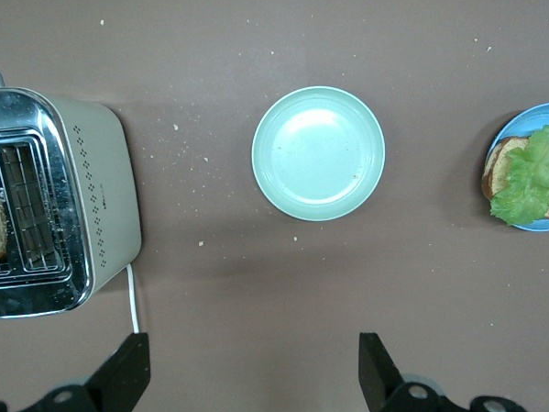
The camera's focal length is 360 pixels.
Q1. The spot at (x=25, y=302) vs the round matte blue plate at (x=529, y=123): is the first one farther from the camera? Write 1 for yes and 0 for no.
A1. 0

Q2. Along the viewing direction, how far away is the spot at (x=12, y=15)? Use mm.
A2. 504

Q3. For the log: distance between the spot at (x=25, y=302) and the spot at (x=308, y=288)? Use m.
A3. 0.388

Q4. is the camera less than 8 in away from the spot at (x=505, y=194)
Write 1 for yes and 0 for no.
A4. 0

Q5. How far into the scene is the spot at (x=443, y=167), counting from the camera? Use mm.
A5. 555

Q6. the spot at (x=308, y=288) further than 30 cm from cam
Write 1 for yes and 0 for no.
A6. 1

